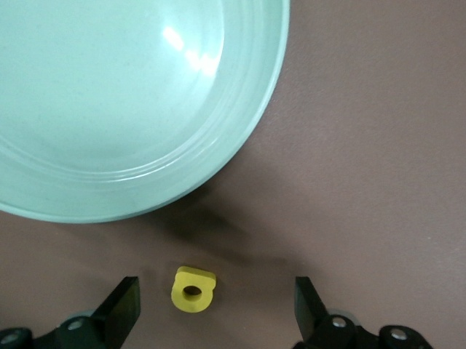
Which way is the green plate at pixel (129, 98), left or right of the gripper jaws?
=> My answer: left.
